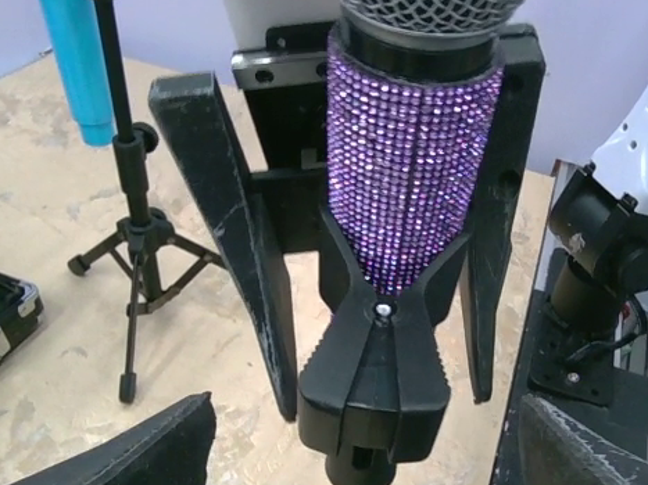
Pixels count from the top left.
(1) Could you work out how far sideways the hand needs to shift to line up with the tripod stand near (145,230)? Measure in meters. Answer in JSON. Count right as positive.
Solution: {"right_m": -0.176}
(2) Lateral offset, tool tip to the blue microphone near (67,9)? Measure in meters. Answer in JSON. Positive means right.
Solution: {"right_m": -0.206}
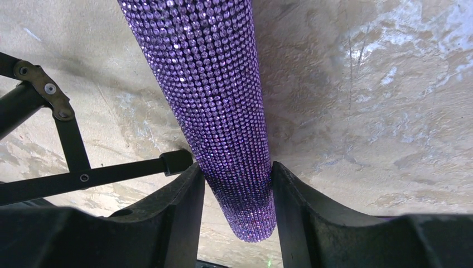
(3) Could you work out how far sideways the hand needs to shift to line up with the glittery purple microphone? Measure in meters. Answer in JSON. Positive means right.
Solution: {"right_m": -0.012}
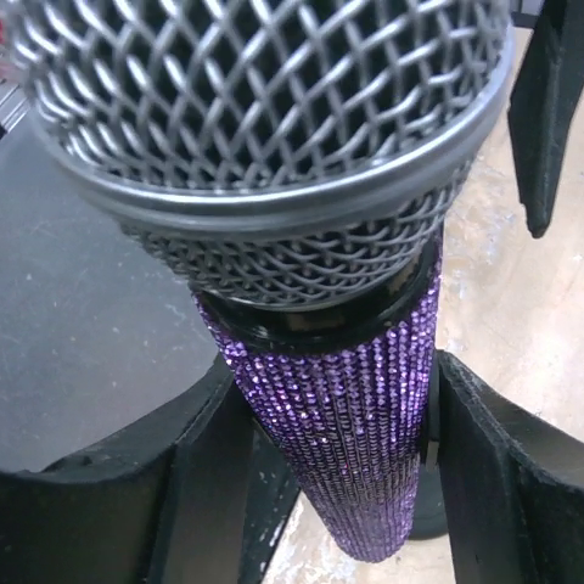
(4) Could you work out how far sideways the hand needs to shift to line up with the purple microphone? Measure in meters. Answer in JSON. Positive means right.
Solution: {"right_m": -0.006}
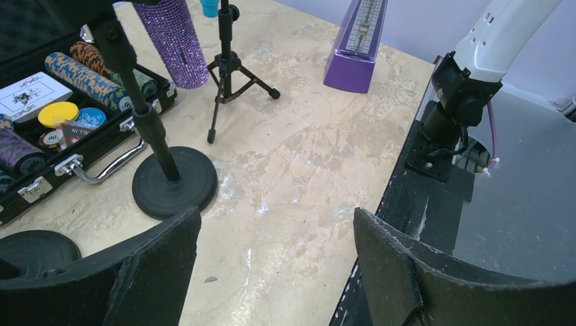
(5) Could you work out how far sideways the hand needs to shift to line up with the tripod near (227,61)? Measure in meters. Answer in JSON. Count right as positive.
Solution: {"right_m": -0.089}
